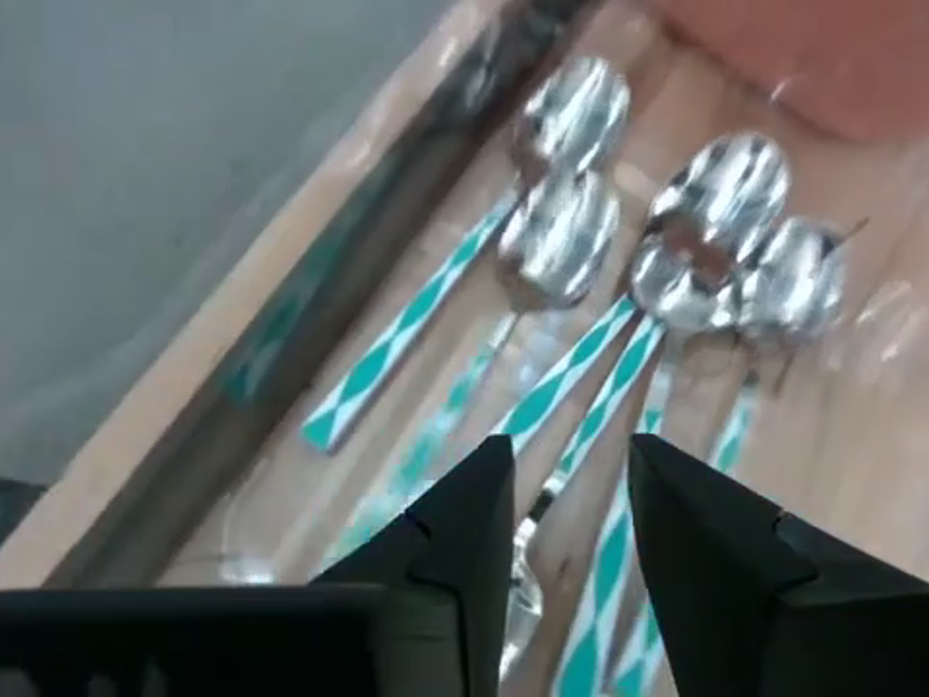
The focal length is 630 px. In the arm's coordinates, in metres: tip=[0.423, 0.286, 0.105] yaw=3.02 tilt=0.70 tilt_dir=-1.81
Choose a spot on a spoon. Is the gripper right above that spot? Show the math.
Spoon: pixel (575, 113)
Spot straight below the gripper: (516, 520)
Error right in the picture ≈ 0.021 m
Error up in the picture ≈ 0.151 m
Picture right, in the arm's axes = (cos(yaw), sin(yaw)) = (cos(3.02), sin(3.02)) = (-0.993, 0.121)
Picture up, in the arm's axes = (-sin(yaw), cos(yaw)) = (-0.121, -0.993)
Move = error right · picture right + error up · picture up = 0.021 · (-0.993, 0.121) + 0.151 · (-0.121, -0.993) = (-0.039, -0.147) m
New position = tip + move = (0.423, 0.286) + (-0.039, -0.147) = (0.384, 0.139) m
Distance to move = √((-0.039)² + (-0.147)²) = 0.152 m
Lined up (within 0.02 m)? 0.152 ≥ 0.02, so no
